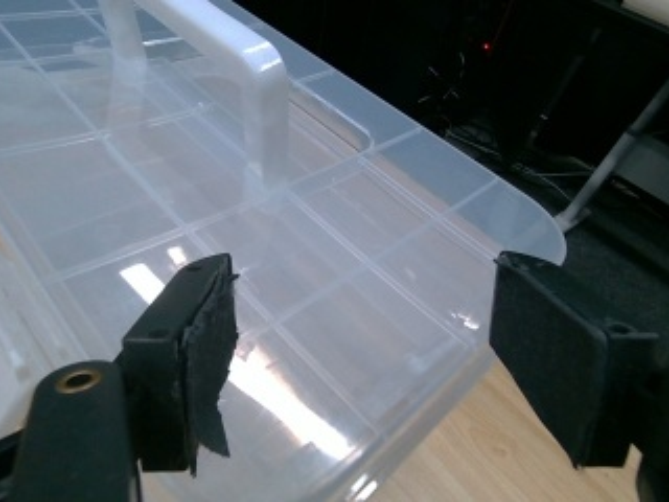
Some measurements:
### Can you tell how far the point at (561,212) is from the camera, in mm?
Roughly 1699 mm

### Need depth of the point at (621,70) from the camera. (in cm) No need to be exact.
Roughly 165 cm

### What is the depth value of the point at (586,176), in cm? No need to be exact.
Roughly 186 cm

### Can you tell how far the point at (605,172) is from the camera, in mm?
Roughly 1483 mm

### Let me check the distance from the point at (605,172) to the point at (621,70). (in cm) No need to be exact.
Roughly 46 cm

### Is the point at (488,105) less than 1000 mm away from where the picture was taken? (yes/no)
No

